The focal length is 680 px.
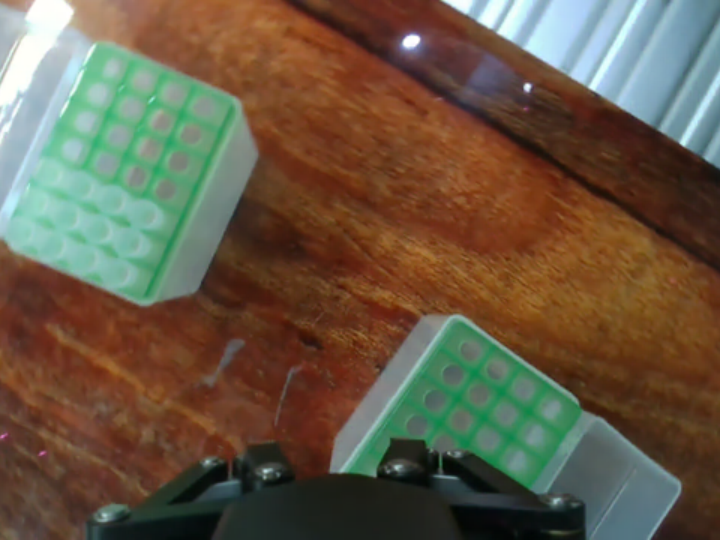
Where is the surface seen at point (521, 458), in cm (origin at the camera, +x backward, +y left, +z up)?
(-37.0, -8.7, -10.2)

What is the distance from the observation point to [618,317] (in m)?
0.510

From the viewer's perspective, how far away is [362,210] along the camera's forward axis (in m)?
0.504

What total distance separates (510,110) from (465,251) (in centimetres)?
11.1

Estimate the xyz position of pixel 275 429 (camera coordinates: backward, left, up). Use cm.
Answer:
(-49.8, 6.2, -11.7)

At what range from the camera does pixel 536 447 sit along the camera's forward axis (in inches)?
14.56

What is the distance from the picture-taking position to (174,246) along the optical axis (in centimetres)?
37.0

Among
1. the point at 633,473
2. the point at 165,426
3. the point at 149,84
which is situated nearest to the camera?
the point at 149,84

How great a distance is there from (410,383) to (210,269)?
7.73 inches

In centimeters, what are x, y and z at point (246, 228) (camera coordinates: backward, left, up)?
(-50.1, 8.4, 3.1)

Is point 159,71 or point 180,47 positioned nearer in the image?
point 159,71

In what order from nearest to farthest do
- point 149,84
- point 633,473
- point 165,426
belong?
point 149,84, point 633,473, point 165,426

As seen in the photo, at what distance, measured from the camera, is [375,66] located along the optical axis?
507mm

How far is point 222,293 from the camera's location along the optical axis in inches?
19.63

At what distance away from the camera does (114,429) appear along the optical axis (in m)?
0.493

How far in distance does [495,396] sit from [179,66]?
33.0 centimetres

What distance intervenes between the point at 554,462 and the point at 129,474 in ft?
0.988

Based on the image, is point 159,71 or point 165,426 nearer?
point 159,71

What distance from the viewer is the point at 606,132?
20.19 inches

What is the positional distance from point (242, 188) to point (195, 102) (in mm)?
125

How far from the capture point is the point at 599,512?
1.510 ft

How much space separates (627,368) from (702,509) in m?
0.117

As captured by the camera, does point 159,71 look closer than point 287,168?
Yes
